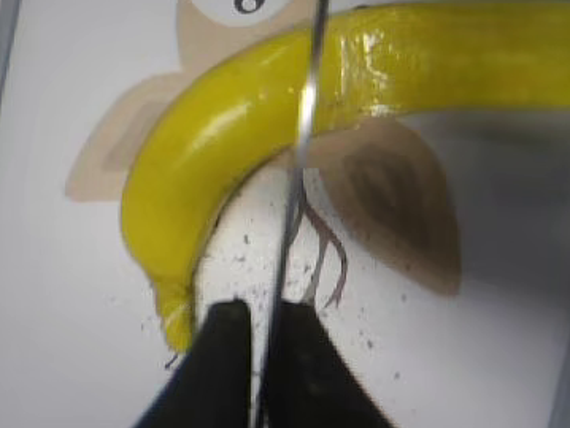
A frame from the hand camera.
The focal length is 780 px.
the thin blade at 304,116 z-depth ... 24.3cm.
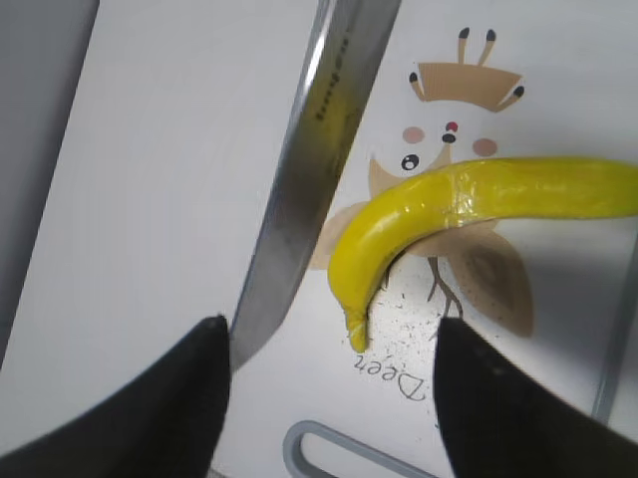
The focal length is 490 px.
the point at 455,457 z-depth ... 10.5cm.
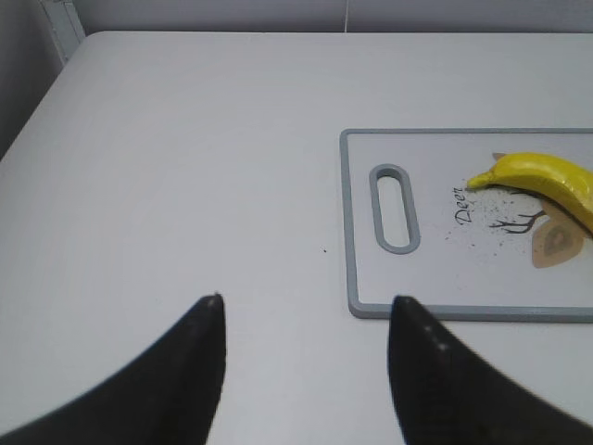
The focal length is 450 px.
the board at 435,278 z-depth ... 38.6cm.
